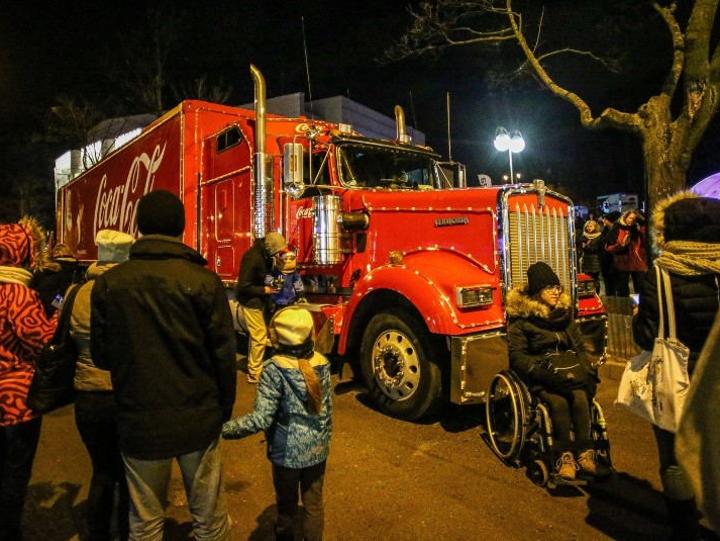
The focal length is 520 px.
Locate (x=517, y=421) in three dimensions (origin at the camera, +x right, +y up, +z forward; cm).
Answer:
(118, -113, 389)

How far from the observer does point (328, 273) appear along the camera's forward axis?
20.5 ft

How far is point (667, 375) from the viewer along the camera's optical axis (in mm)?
2647

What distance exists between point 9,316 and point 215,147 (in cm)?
500

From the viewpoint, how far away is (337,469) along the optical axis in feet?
13.3

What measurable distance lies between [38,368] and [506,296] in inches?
131

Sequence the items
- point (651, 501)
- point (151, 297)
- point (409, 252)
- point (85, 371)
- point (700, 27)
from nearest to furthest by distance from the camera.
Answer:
1. point (151, 297)
2. point (85, 371)
3. point (651, 501)
4. point (409, 252)
5. point (700, 27)

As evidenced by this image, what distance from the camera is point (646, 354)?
289 cm

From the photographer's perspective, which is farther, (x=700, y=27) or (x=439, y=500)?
(x=700, y=27)

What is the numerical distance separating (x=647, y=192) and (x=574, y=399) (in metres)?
6.30

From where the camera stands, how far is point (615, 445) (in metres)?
4.43

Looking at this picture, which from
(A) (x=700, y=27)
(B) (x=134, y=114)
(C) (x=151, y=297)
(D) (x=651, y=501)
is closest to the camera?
(C) (x=151, y=297)

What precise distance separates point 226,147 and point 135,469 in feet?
18.1

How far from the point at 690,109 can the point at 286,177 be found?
22.4 ft

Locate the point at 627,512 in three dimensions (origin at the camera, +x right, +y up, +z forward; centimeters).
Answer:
(173, -156, 335)

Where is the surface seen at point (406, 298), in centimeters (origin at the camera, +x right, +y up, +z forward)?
(45, -28, 506)

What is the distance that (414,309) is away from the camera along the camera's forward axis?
503 centimetres

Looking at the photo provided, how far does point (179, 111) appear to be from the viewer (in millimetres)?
7518

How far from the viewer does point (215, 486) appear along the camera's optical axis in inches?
92.8

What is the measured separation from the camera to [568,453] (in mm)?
3651

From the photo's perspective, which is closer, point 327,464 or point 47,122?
point 327,464

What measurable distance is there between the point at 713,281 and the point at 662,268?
0.77ft
